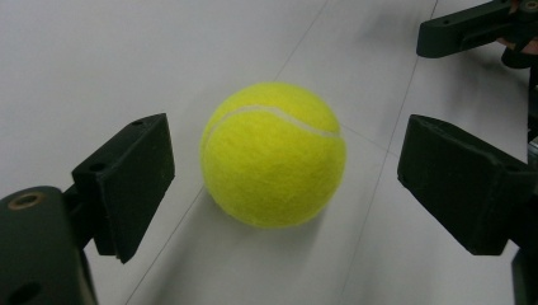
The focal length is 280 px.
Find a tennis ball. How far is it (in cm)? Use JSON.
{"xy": [273, 144], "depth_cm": 9.8}
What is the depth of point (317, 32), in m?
0.223
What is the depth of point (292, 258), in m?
0.145
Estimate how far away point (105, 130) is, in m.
0.150
